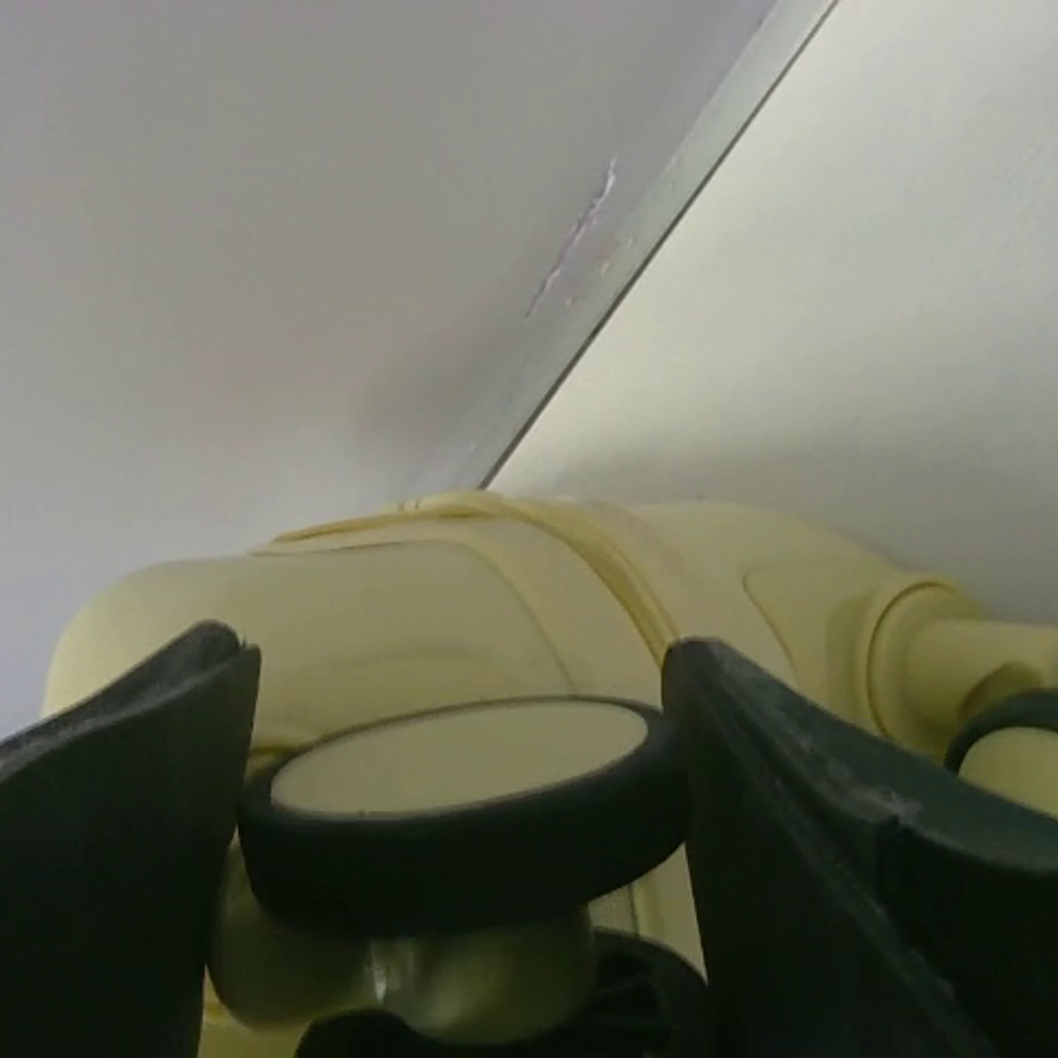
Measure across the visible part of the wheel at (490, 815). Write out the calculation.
Actual size ≈ 5.1 cm
Endpoints: (242, 849), (683, 789)
Size in pixels = √((683 − 242)² + (849 − 789)²) = 445 px
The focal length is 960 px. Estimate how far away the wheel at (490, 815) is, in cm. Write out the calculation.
Depth = focal length × actual size ÷ size in pixels = 960 × 5.1 ÷ 445 = 11.0 cm
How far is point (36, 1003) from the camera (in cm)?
6.7
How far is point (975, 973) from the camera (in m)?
0.05
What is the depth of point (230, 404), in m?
0.47
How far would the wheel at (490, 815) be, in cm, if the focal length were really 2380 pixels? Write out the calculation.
Depth = focal length × actual size ÷ size in pixels = 2380 × 5.1 ÷ 445 = 27.3 cm
